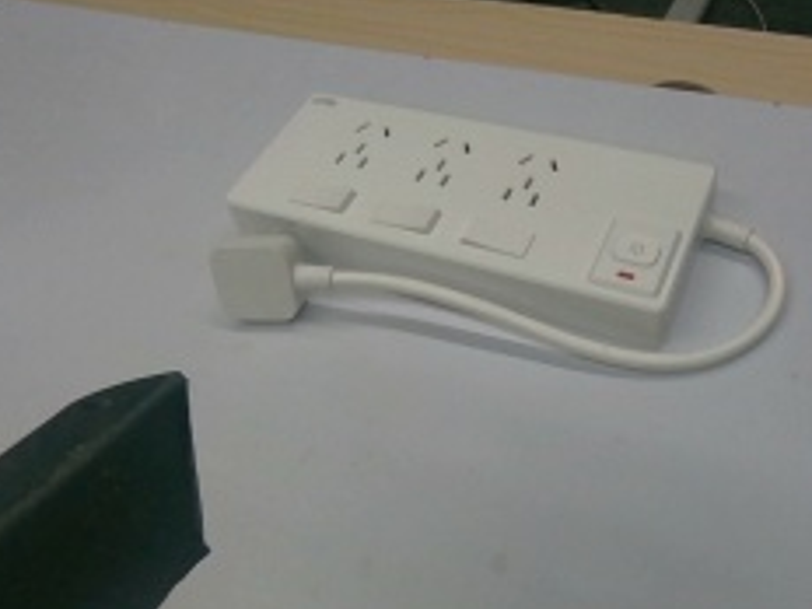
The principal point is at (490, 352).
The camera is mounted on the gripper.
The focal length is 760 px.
pos of the white power strip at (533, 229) relative to cam, x right, y down, z forward, in cm
(1.8, -5.1, 32.0)

What is the 3D position of the plug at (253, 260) relative to the camera, given as x, y, z in cm with axes x right, y down, z forward?
(-10.0, -3.8, 32.1)

